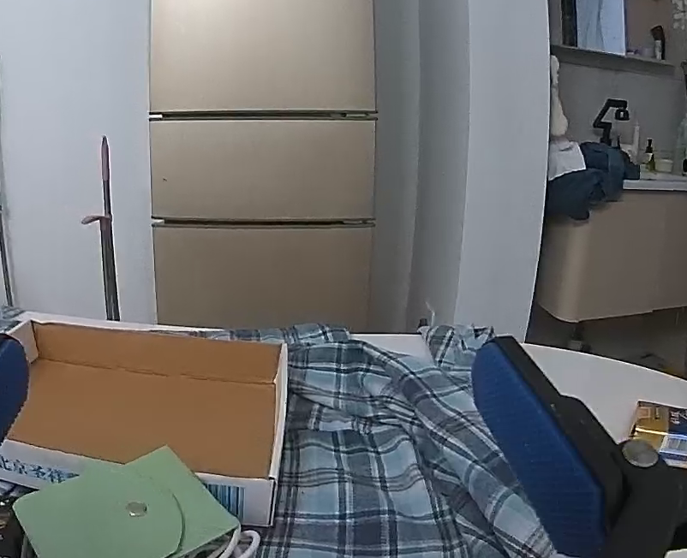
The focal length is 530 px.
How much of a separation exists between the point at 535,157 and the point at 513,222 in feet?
0.595

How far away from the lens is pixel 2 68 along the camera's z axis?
4.667 ft

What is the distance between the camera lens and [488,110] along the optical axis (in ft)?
4.147

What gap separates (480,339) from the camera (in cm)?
50.1

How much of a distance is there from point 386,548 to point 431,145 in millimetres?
1434

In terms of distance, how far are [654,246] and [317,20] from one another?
1.183 m

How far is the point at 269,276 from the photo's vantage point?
1.236m

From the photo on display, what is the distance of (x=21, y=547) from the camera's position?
0.209 m

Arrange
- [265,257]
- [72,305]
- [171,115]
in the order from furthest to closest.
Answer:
[72,305] > [265,257] > [171,115]

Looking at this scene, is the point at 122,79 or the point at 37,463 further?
the point at 122,79

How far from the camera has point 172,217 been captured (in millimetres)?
1169

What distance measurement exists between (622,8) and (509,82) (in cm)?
89.4

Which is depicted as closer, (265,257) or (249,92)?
(249,92)

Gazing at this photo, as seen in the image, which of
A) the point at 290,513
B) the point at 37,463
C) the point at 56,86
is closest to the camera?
the point at 37,463

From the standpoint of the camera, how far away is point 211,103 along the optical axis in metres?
1.100

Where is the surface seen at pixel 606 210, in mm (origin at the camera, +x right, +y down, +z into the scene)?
(747, -157, 1348)

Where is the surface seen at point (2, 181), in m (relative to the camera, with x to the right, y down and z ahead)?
(-1.184, -0.308, 1.543)

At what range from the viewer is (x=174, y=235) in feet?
3.872

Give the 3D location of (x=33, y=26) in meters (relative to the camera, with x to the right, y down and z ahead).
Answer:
(-1.031, -0.832, 1.398)

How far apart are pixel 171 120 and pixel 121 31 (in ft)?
2.139

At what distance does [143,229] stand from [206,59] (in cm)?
77.3

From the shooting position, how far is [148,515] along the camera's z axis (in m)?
0.234
